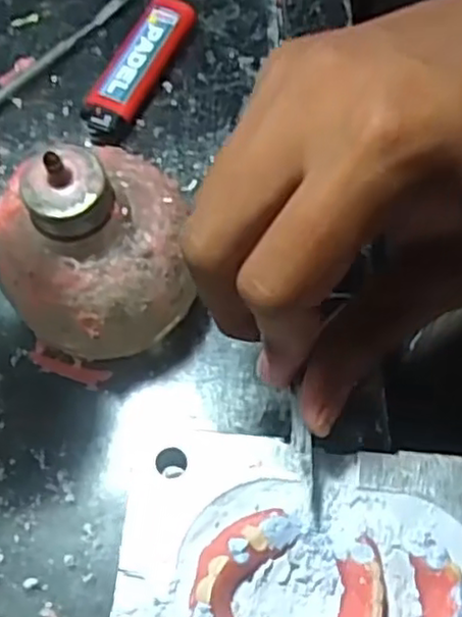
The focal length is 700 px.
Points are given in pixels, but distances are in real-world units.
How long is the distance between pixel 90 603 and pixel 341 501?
4.02 inches

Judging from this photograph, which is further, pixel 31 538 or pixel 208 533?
pixel 31 538

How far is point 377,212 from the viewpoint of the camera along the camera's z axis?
180 millimetres

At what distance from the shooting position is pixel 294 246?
18.1 centimetres

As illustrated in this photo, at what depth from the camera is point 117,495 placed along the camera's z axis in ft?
0.87

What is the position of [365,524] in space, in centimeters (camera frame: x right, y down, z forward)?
(4.5, 7.3, 22.7)

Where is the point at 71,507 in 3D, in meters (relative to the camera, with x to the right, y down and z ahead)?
(-0.062, 0.077, 0.264)

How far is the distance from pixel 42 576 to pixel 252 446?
0.10m

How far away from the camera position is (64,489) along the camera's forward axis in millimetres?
267

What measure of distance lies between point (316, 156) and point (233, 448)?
102 millimetres

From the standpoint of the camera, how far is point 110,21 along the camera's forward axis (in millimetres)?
371

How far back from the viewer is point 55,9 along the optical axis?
14.90 inches

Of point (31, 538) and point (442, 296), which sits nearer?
point (442, 296)

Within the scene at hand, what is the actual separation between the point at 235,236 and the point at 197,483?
0.278ft

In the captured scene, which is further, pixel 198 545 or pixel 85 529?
pixel 85 529

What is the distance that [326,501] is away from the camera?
0.759 feet

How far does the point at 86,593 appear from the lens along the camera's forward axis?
25.0 cm

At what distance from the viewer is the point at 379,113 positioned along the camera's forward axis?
0.17m

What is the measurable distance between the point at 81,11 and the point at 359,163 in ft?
0.82

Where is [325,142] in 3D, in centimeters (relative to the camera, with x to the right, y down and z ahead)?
(2.3, -3.9, 18.3)

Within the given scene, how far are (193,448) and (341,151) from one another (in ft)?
0.36
